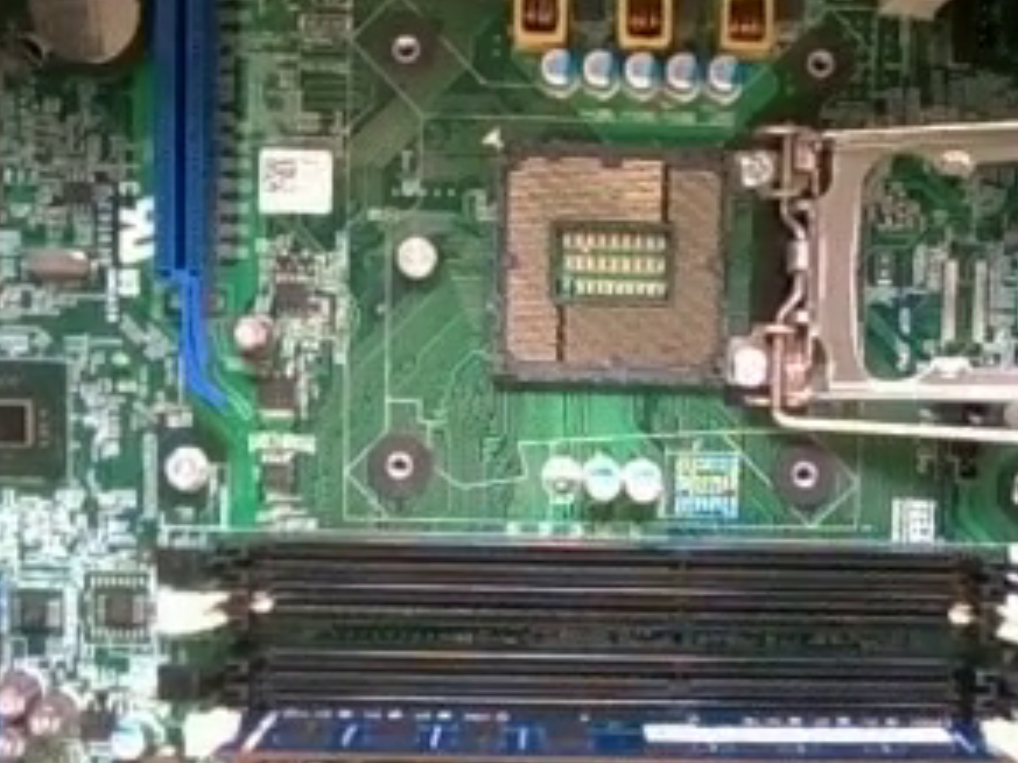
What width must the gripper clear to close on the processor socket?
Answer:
about 1.6 inches
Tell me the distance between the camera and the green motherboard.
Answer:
about 10.0 inches
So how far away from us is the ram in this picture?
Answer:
about 9.8 inches
